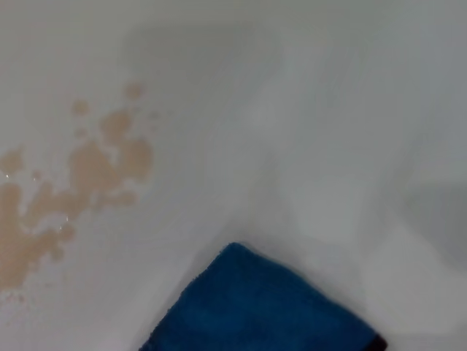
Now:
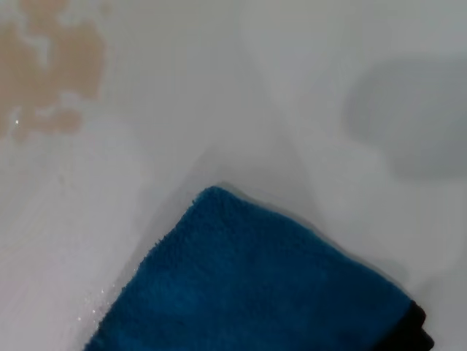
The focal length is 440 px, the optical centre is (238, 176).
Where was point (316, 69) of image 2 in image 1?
[289, 154]
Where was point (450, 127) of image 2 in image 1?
[388, 189]
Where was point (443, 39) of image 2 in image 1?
[377, 130]
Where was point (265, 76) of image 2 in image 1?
[255, 160]
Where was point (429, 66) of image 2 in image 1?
[368, 148]
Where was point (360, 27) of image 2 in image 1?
[318, 125]
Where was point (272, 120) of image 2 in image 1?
[261, 188]
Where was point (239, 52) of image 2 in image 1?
[237, 145]
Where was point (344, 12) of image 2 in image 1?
[307, 116]
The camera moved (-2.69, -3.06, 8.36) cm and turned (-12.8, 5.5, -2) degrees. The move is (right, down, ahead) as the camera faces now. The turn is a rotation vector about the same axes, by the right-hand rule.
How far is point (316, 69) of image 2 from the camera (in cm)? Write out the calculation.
In image 1: (289, 154)
Lens distortion: small
Without the rotation = (289, 154) rotated by (12.8, -5.5, 2) degrees = (250, 54)
Parallax in x = 250 - 316 = -66 px
Pixels from centre = 250 - 238 = 12 px
Depth = (focal length × move right - pixels from centre × move ahead) / parallax = (440 × (-2.69) - 12 × 8.36) / (-66) = (-1183.6 - 100.32) / (-66) = -1283.92 / (-66) = 19.5 cm
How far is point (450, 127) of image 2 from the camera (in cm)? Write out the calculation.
In image 1: (388, 189)
Lens distortion: small
Without the rotation = (388, 189) rotated by (12.8, -5.5, 2) degrees = (345, 95)
Parallax in x = 345 - 450 = -105 px
Pixels from centre = 345 - 238 = 107 px
Depth = (focal length × move right - pixels from centre × move ahead) / parallax = (440 × (-2.69) - 107 × 8.36) / (-105) = (-1183.6 - 894.52) / (-105) = -2078.12 / (-105) = 19.8 cm
